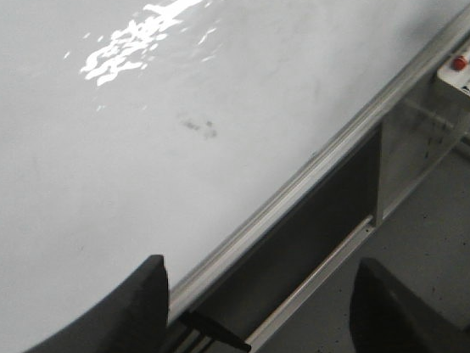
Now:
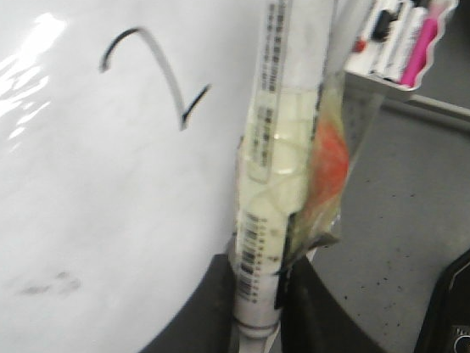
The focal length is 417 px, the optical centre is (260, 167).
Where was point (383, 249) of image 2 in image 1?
[419, 283]
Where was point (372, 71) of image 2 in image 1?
[465, 87]
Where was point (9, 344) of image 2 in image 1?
[166, 152]
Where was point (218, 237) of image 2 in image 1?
[311, 144]
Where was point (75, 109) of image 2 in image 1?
[253, 16]
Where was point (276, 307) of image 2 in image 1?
moved
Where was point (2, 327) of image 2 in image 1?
[166, 139]
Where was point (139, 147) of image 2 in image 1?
[281, 58]
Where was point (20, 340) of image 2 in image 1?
[172, 154]
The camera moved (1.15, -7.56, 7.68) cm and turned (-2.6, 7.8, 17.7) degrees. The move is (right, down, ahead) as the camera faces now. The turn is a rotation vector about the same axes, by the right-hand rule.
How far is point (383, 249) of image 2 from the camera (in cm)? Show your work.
Same point in image 1: (419, 283)
Lens distortion: small
Corrected for the turn = (419, 283) rotated by (2.6, -7.8, -17.7) degrees = (380, 216)
Shift in y = 216 - 249 = -33 px
Pixels from centre = 216 - 167 = 49 px
Depth = (focal length * move down - pixels from centre * move ahead) / shift = (417 * (-7.56) - 49 * 7.68) / (-33) = (-3152.52 - 376.32) / (-33) = -3528.84 / (-33) = 106.9 cm
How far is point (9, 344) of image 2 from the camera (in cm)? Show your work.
Same point in image 1: (166, 152)
Lens distortion: small
Corrected for the turn = (166, 152) rotated by (2.6, -7.8, -17.7) degrees = (102, 172)
Shift in y = 172 - 344 = -172 px
Pixels from centre = 172 - 167 = 5 px
Depth = (focal length * move down - pixels from centre * move ahead) / shift = (417 * (-7.56) - 5 * 7.68) / (-172) = (-3152.52 - 38.4) / (-172) = -3190.92 / (-172) = 18.6 cm
